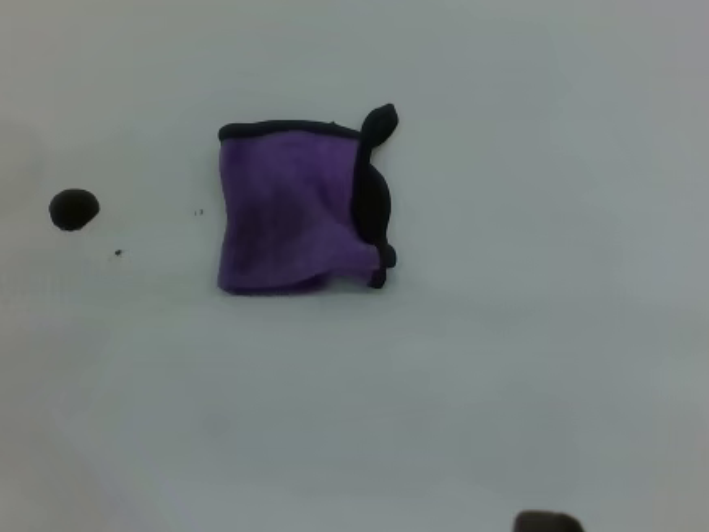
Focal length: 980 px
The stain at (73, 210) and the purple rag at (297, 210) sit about 5.5 in from each other.
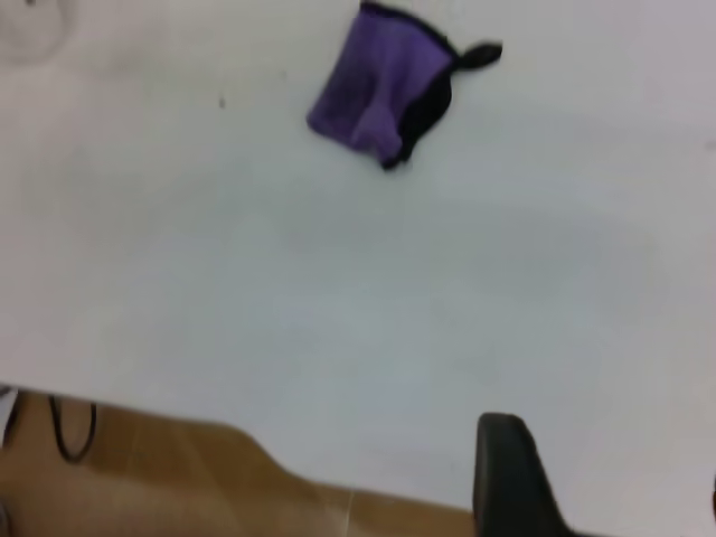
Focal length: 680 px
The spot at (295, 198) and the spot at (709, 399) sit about 12.2 in from each other.
